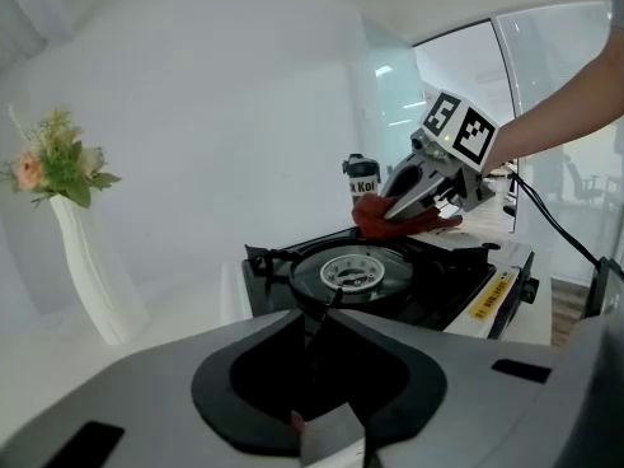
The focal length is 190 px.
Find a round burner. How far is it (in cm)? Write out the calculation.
Position in the image: (353, 268)
Endpoints: (319, 273), (384, 273)
Size in the image = 384 - 319 = 65 px
Actual size: about 6.8 cm
Distance = focal length * actual size / size in the image = 190 * 6.8 / 65 = 19.9 cm
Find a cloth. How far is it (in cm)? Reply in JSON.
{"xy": [381, 224], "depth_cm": 26.0}
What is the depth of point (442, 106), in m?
0.196
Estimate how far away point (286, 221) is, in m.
1.097
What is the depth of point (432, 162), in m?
0.226
